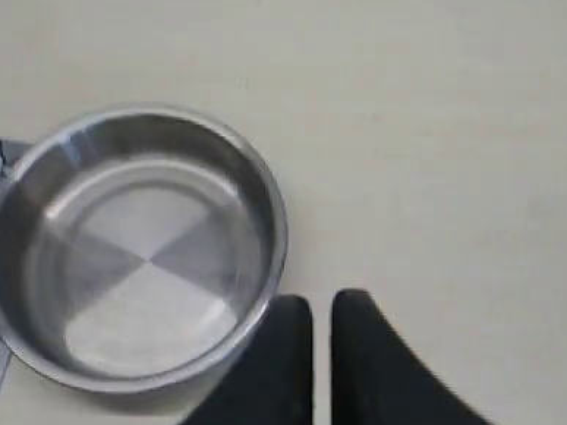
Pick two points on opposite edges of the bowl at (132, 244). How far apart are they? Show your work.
Real size: about 17.7 cm
Opposite edges: (132, 107), (132, 393)
Size in pixels = 393 - 107 = 286 px
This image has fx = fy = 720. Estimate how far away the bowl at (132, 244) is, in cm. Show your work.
Depth = focal length * real size / size in pixels = 720 * 17.7 / 286 = 44.6 cm
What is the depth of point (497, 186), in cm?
48.7
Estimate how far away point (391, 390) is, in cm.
8.3
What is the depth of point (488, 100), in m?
0.517
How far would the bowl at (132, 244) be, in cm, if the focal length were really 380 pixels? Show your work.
Depth = focal length * real size / size in pixels = 380 * 17.7 / 286 = 23.5 cm
